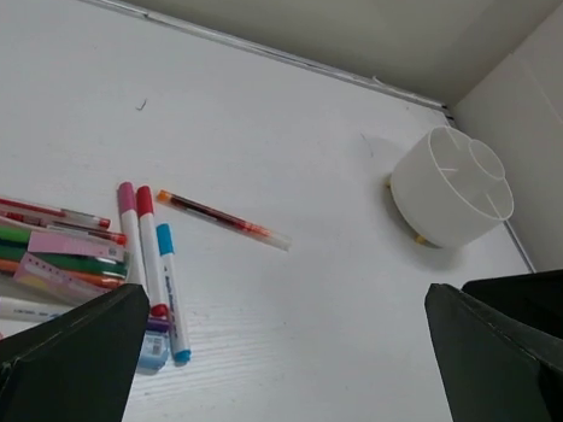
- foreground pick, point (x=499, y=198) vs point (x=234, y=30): Point (x=499, y=198)
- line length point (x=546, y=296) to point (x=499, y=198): 15 inches
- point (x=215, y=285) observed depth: 16 inches
